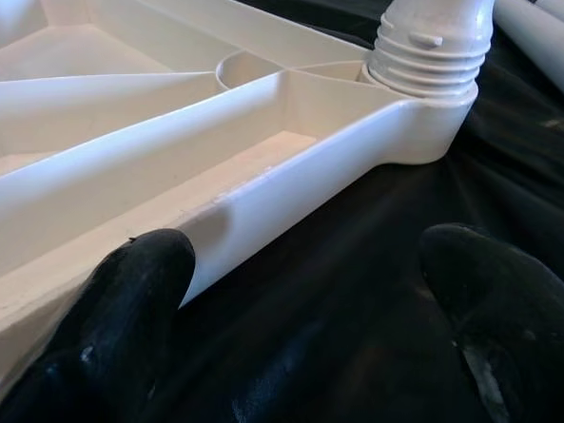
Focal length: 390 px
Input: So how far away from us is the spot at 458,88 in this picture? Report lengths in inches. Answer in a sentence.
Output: The depth of the spot at 458,88 is 7 inches.
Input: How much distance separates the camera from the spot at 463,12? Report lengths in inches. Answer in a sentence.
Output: The estimated depth of the spot at 463,12 from the camera is 7 inches.
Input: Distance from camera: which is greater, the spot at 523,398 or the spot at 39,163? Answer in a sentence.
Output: Checking the spot at 523,398 against the spot at 39,163, the farther from the camera turns out to be the spot at 39,163.
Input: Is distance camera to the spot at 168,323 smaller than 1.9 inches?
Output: No.
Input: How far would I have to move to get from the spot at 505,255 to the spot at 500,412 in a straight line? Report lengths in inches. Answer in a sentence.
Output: The segment joining the spot at 505,255 and the spot at 500,412 has a length of 1 inch.
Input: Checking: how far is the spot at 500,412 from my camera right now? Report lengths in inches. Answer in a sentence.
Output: The depth of the spot at 500,412 is 3 inches.
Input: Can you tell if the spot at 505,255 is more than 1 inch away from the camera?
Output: Yes.
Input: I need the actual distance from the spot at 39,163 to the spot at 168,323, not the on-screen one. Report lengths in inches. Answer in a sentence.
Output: distance from the spot at 39,163 to the spot at 168,323 is roughly 4 inches
